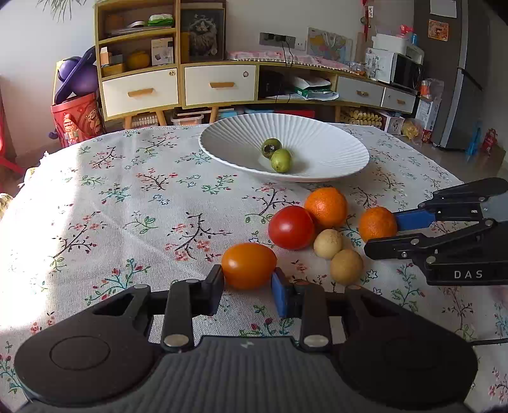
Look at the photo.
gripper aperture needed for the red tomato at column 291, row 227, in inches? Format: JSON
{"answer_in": 1.4}
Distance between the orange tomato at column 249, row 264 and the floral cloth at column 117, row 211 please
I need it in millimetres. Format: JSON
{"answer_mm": 154}
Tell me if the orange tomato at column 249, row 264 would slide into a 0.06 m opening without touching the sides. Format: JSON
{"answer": true}
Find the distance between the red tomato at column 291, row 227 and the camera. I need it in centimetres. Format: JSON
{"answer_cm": 17.8}
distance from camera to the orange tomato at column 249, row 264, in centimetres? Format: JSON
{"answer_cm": 14.1}
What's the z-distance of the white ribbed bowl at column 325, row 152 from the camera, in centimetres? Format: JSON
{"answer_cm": 30.1}
